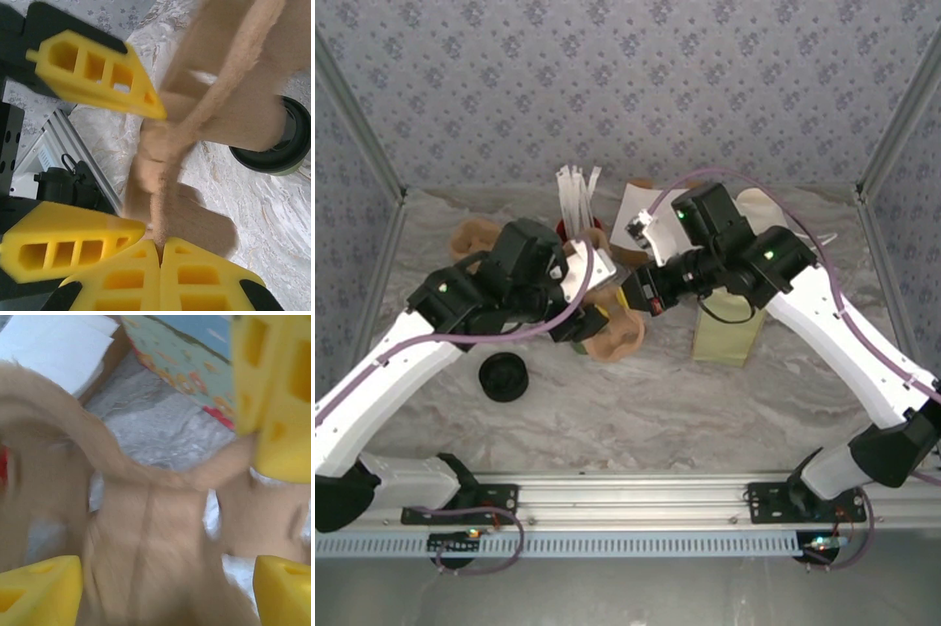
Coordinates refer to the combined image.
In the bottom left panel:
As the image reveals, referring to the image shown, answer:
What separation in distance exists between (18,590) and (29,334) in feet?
1.66

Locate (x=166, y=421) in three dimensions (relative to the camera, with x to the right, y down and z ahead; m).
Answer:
(0.017, -0.073, 0.430)

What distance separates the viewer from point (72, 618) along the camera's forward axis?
0.09 metres

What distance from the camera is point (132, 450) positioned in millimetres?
426

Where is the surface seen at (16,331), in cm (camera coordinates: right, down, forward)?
(-23.2, -23.4, 48.3)

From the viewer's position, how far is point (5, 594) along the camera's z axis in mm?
72

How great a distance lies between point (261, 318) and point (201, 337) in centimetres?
23.9

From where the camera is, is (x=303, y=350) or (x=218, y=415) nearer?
(x=303, y=350)

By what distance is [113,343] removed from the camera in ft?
1.43

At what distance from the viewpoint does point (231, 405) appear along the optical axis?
35.1 centimetres

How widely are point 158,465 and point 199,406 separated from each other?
10.7cm

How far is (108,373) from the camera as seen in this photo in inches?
18.26

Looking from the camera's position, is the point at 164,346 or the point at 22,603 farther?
the point at 164,346

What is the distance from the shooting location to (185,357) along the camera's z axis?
0.34 m

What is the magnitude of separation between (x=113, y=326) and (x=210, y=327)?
0.23 metres

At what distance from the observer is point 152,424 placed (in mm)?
433

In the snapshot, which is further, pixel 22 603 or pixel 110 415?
pixel 110 415

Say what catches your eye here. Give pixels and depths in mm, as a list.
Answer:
- brown holder [116,356]: 457 mm
